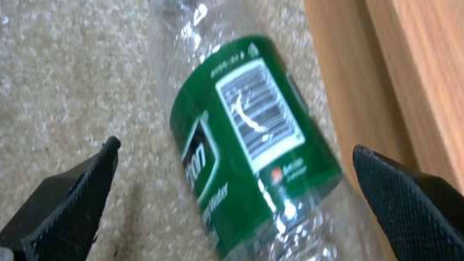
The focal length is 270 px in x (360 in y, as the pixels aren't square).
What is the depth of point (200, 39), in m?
0.114
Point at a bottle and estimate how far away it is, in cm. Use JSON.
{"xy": [287, 223], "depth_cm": 9.1}
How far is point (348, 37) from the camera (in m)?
0.168
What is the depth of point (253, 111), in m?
0.100
